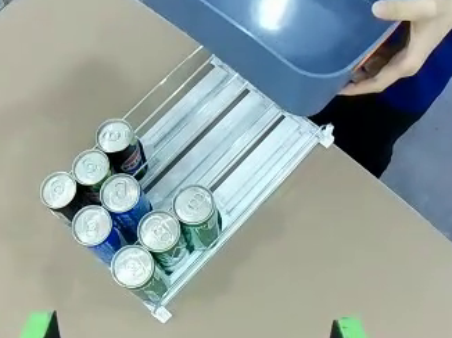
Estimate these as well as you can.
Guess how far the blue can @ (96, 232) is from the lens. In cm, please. 60.6
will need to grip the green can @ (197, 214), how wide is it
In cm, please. 4.4
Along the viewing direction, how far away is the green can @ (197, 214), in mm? 600
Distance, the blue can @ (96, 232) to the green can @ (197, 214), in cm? 12.4
